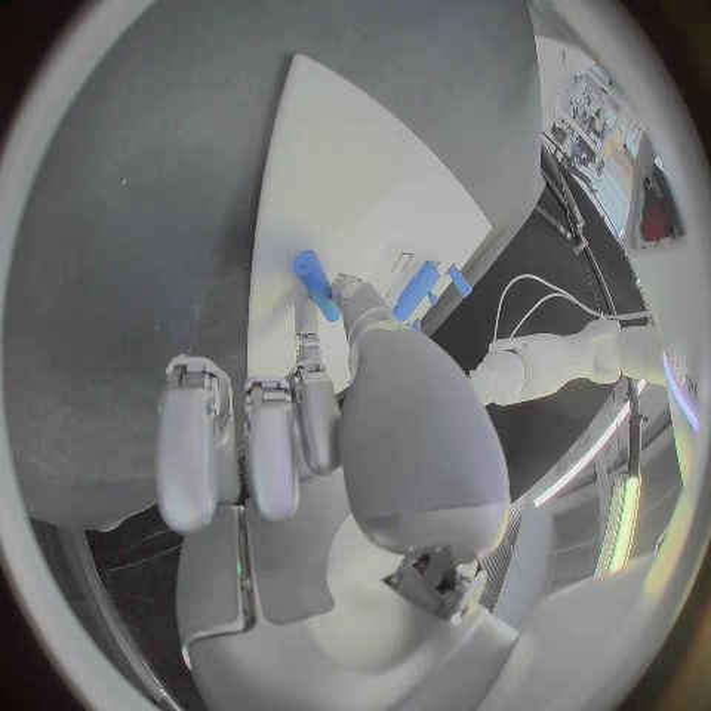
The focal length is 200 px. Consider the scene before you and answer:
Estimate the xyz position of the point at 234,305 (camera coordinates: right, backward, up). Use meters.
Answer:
(-0.070, -0.111, 0.025)

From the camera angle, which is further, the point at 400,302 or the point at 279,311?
the point at 400,302

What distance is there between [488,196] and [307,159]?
25.7 centimetres

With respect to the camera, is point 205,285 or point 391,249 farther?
point 391,249

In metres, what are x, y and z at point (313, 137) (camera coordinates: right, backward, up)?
(-0.014, -0.064, 0.073)

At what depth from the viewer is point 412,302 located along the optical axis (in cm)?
20.5

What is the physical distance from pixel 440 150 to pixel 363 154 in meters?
0.071

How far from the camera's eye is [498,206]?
0.785ft

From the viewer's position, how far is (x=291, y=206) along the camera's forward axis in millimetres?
84

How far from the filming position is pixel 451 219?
0.181 metres

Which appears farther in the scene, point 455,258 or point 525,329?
point 525,329

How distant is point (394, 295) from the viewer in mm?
199

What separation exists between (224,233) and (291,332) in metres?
0.092

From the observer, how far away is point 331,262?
13.1 cm

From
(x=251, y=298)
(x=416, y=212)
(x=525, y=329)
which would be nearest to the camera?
(x=251, y=298)

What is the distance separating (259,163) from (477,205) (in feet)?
0.839

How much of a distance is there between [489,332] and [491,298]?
0.112 meters

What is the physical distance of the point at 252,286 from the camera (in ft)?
0.342

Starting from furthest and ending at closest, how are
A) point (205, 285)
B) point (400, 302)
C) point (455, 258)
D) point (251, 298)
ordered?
point (455, 258), point (400, 302), point (251, 298), point (205, 285)

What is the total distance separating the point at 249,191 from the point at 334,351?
18.8 cm

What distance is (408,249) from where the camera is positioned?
0.174 meters

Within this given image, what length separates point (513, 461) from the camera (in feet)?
2.540

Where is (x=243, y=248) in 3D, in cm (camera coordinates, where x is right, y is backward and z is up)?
(-5.3, -8.9, 4.4)
